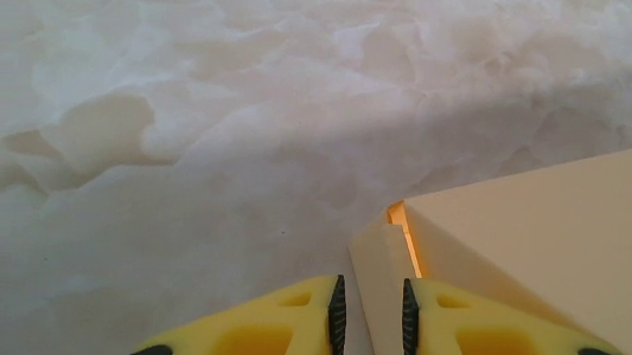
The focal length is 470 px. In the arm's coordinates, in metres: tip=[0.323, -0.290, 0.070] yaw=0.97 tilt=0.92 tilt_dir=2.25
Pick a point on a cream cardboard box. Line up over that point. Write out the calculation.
Cream cardboard box: pixel (631, 247)
Going straight down, the gripper lands at: (309, 311)
Error right in the image ≈ 0.052 m
Error up in the image ≈ 0.010 m
Image right, in the arm's axes = (cos(yaw), sin(yaw)) = (cos(0.97), sin(0.97)) = (0.565, 0.825)
Image up, in the arm's axes = (-sin(yaw), cos(yaw)) = (-0.825, 0.565)
Move = error right * image right + error up * image up = 0.052 * (0.565, 0.825) + 0.010 * (-0.825, 0.565) = (0.021, 0.049) m
New position = tip + move = (0.323, -0.290) + (0.021, 0.049) = (0.344, -0.241) m
Length of the move = sqrt(0.021^2 + 0.049^2) = 0.053 m
Lined up before moving (within 0.02 m)? 0.053 >= 0.02, so no
